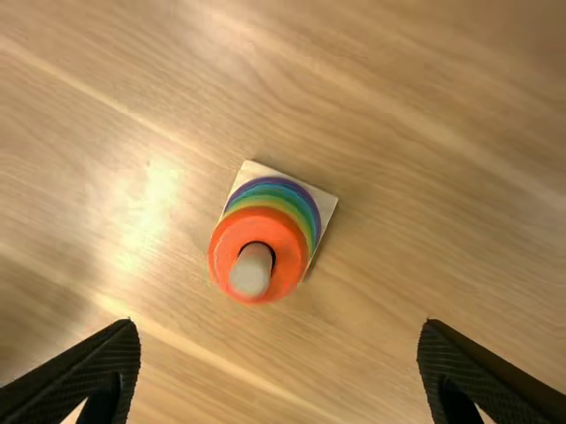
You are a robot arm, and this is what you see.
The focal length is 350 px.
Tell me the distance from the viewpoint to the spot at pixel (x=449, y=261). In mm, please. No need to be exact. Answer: Around 306 millimeters.
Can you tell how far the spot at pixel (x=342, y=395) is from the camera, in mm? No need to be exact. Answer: Around 320 millimeters.
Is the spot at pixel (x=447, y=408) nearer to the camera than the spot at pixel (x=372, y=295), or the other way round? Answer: The spot at pixel (x=447, y=408).
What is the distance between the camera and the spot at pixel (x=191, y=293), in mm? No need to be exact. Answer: Around 313 millimeters.
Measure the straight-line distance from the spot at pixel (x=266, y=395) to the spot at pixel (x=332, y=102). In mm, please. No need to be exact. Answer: Around 275 millimeters.
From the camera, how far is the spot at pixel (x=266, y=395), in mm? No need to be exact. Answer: Around 321 millimeters.
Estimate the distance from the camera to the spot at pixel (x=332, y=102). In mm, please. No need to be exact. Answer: Around 294 millimeters.
